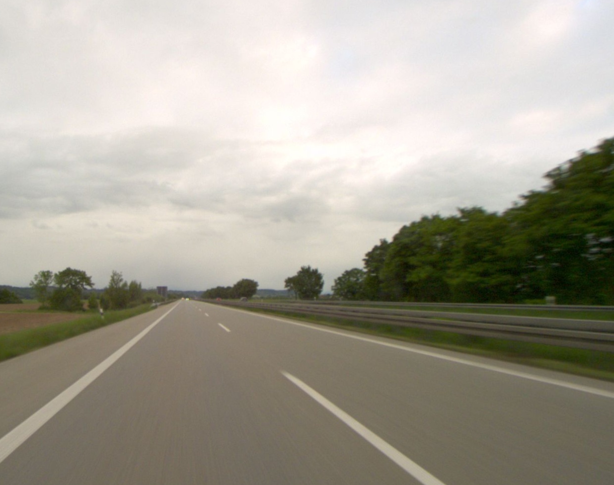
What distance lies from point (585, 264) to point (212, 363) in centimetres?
3497

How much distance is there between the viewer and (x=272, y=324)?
973 inches

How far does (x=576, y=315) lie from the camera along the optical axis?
3152cm

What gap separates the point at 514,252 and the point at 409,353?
32206 millimetres

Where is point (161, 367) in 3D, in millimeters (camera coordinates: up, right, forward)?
(-2943, -3451, 9987)

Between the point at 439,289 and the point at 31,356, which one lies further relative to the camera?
the point at 439,289

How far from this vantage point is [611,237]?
40.7 m

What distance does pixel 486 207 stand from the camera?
56.1m

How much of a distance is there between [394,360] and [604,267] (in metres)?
30.2

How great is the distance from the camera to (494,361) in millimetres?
11141

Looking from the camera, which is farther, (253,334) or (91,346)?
(253,334)

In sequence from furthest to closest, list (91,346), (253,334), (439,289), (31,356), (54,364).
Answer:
1. (439,289)
2. (253,334)
3. (91,346)
4. (31,356)
5. (54,364)

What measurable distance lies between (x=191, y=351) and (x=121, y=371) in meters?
3.64

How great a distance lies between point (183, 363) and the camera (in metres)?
10.6

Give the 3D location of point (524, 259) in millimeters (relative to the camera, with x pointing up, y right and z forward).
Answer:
(-1890, 17917, 46446)

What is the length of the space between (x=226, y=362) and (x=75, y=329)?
12.5m

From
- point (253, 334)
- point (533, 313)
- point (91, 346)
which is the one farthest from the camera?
point (533, 313)

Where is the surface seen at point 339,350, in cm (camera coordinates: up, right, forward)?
(-309, 78, 1332)

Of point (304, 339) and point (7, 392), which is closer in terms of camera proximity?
point (7, 392)

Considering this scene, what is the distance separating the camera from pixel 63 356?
12075 millimetres

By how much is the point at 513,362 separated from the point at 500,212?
4185cm

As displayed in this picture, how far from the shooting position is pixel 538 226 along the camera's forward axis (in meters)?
38.3

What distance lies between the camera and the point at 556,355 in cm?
1164
